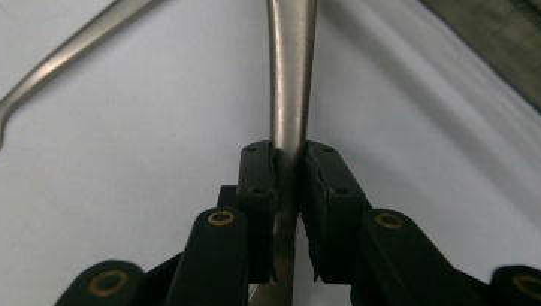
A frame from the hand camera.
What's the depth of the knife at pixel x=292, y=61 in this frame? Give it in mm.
about 83 mm

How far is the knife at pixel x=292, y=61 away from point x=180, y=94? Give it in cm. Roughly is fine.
about 5 cm

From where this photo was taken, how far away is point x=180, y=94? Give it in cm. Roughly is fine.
about 12 cm

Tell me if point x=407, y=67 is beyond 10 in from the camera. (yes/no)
no

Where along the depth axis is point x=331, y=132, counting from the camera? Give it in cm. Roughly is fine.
about 12 cm

